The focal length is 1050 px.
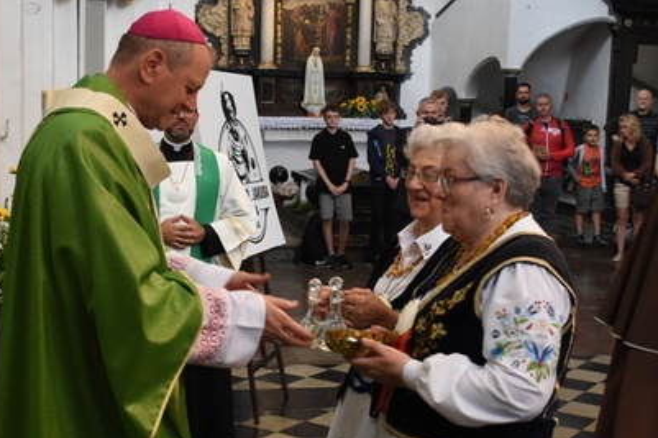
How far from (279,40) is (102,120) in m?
16.5

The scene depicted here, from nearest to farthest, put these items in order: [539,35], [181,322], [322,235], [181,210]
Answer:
[181,322] → [181,210] → [322,235] → [539,35]

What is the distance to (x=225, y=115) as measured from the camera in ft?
19.8

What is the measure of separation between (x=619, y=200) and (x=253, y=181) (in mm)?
6633

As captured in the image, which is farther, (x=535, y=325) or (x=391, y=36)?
(x=391, y=36)

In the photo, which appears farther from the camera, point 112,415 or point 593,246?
point 593,246

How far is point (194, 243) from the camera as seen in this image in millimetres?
4245

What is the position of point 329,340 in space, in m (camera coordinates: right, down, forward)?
(0.00, 0.29, 2.47)

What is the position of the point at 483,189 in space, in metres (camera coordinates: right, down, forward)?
(0.35, -0.07, 2.42)

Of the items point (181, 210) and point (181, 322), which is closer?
point (181, 322)

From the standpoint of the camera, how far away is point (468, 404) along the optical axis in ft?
7.29

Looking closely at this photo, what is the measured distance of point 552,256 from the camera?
234cm

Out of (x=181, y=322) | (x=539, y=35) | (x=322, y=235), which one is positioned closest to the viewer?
(x=181, y=322)

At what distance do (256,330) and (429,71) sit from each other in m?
17.3

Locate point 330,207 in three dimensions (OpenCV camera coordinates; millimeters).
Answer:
(16, -119, 11225)

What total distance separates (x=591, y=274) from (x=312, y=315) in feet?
27.9

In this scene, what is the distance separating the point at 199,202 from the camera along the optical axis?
4.69 m

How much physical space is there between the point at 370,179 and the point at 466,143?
959 centimetres

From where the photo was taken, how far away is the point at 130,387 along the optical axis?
6.71 feet

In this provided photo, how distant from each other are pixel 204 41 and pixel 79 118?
35cm

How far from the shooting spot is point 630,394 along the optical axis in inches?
186

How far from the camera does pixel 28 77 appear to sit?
6770 mm

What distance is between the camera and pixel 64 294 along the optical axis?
6.89 feet
